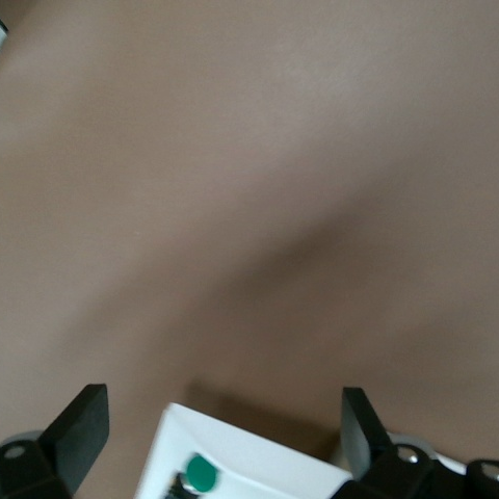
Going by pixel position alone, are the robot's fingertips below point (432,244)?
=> Yes
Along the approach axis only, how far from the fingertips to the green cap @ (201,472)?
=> 23.1 centimetres
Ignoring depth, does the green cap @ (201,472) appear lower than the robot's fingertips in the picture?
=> Yes
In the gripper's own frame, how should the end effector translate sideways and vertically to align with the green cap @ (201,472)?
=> Left by 4.3 centimetres, down by 19.9 centimetres
